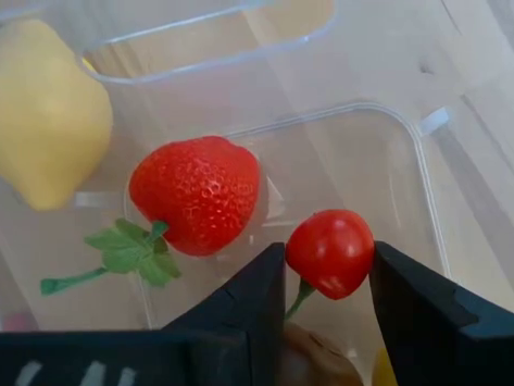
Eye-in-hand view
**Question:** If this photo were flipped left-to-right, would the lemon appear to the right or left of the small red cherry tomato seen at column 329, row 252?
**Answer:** right

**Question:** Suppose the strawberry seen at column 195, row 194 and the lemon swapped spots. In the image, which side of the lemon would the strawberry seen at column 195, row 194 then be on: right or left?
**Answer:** left

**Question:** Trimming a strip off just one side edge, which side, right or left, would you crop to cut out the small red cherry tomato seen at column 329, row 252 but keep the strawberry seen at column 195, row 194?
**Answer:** right

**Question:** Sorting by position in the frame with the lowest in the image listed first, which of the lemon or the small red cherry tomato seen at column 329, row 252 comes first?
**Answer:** the small red cherry tomato

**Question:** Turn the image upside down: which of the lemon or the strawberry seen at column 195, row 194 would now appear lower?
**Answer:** the lemon

